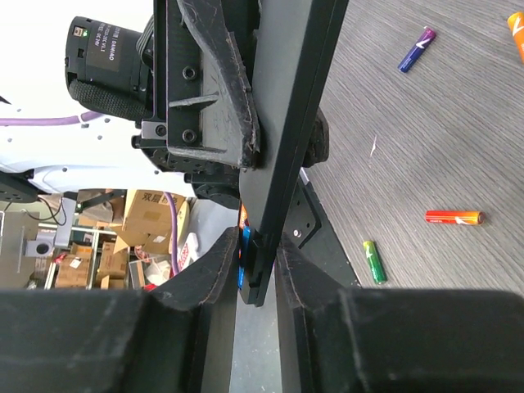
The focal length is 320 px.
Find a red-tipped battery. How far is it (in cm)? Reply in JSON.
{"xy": [434, 216], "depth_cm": 26.3}
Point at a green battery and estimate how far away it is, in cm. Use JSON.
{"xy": [373, 259], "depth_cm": 31.1}
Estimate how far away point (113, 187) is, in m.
0.399
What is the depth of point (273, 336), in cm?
44.5
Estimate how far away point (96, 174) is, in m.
0.372
